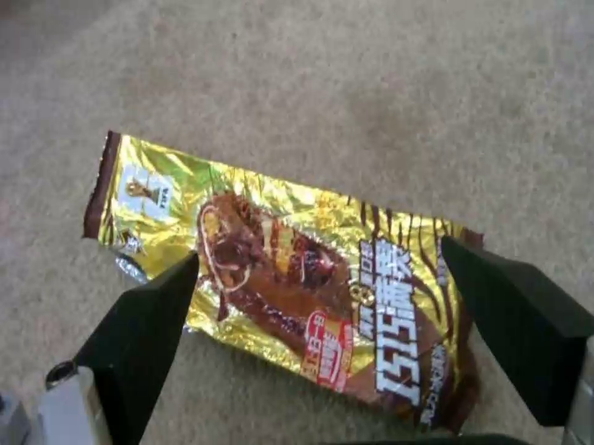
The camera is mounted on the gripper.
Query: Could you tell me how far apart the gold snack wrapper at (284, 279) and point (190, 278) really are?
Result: 0.048 metres
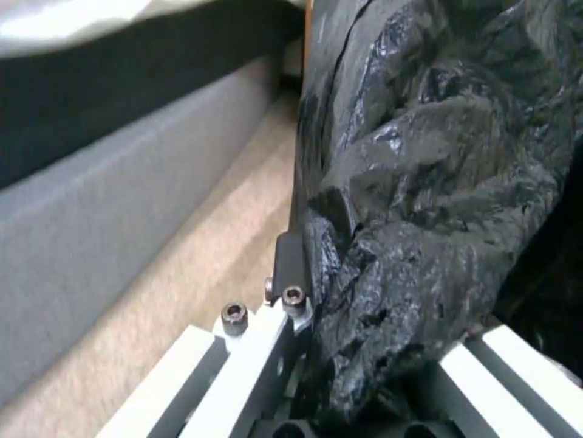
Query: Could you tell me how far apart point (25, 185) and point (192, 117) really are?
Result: 0.280 metres
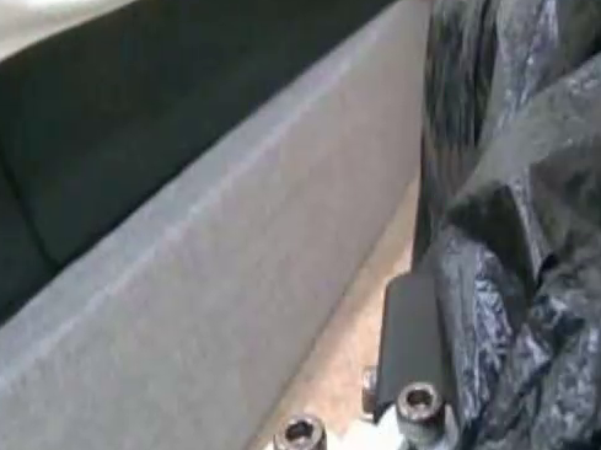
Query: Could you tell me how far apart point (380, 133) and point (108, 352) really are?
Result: 0.363 metres
